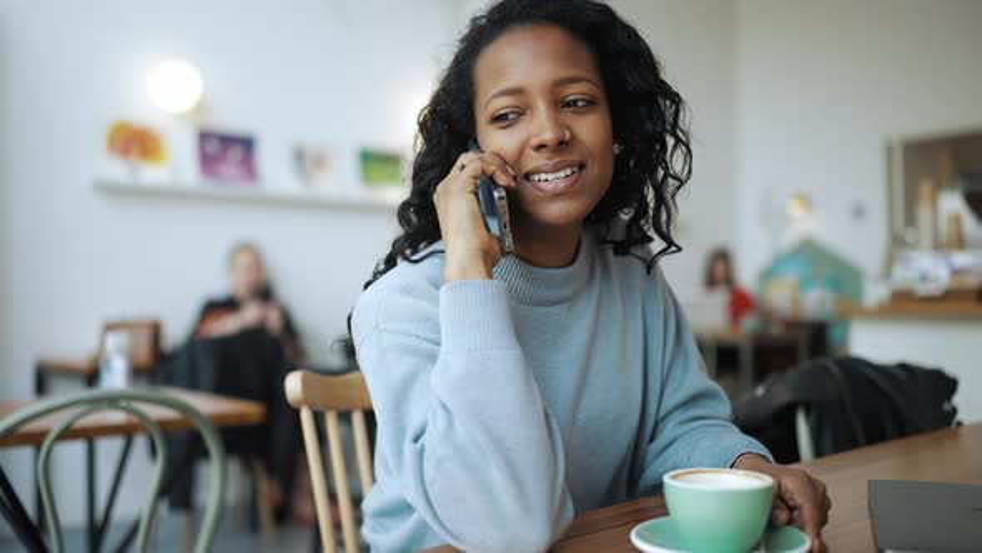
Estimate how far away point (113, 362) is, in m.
2.697
